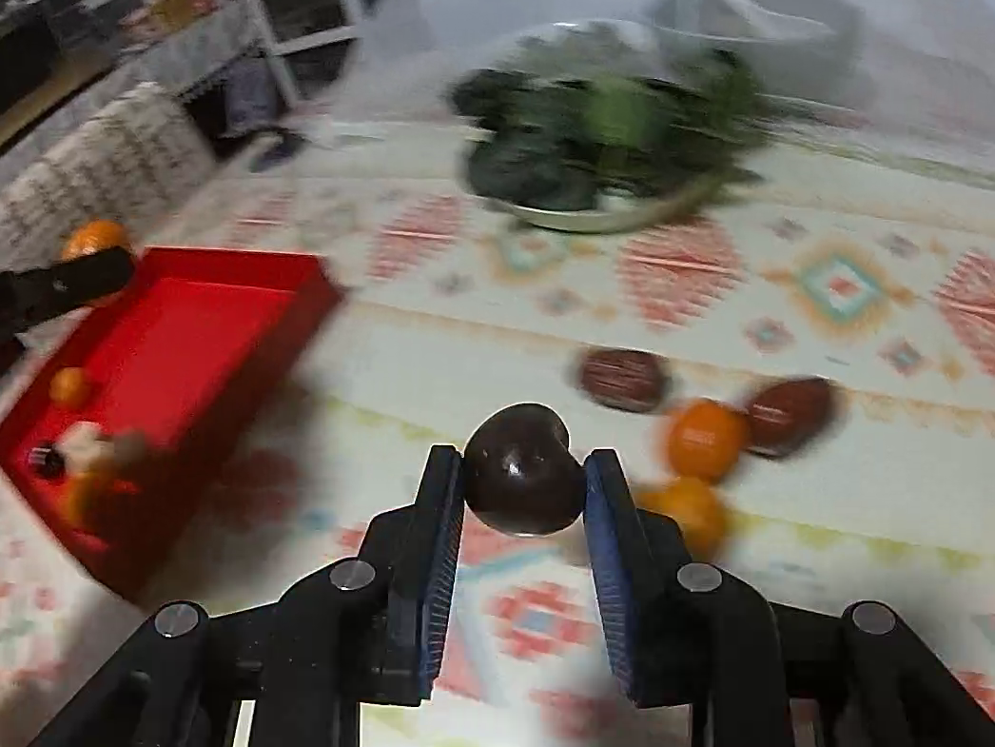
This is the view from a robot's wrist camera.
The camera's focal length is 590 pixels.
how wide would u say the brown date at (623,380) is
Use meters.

About 0.027 meters

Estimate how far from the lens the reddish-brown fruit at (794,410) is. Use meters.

About 0.205 meters

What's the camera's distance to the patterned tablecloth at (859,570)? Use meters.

About 0.175 meters

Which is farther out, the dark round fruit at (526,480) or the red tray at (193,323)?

The red tray

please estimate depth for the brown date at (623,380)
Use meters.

About 0.243 meters

